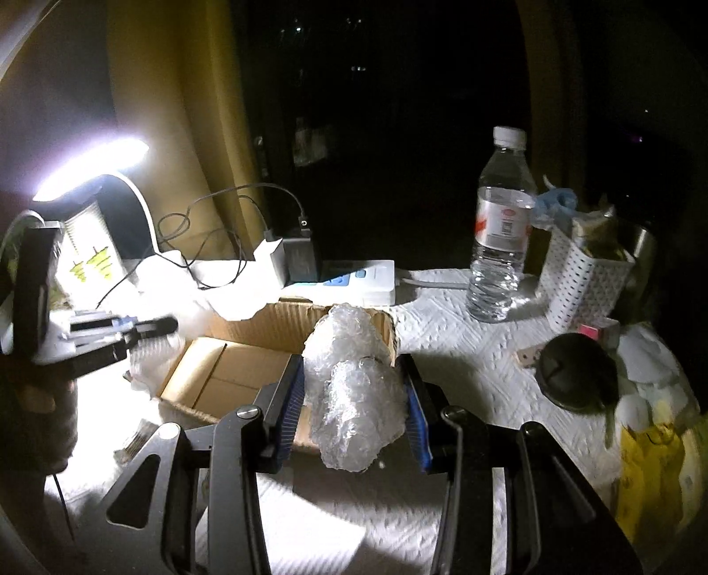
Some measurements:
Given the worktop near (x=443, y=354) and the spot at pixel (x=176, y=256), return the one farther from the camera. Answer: The spot at pixel (x=176, y=256).
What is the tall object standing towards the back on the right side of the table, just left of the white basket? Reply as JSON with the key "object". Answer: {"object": "plastic water bottle"}
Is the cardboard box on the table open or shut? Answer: Open
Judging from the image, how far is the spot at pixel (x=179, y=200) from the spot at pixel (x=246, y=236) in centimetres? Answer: 18 centimeters.
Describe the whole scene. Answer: A cluttered table with a pale, textured covering stands in front of a dark window with a yellowish curtain, lit by a bright lamp on the left. Black gripper jaws hold a bundle of clear wrapping near the middle, and another black gripper device is visible on the left. Various household items, cables and packaging are spread around the table.
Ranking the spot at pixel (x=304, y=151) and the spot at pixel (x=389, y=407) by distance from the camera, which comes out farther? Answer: The spot at pixel (x=304, y=151).
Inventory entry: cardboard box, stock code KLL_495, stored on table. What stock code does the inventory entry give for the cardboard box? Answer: KLL_495
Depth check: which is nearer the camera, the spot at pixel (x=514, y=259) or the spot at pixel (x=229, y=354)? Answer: The spot at pixel (x=514, y=259).
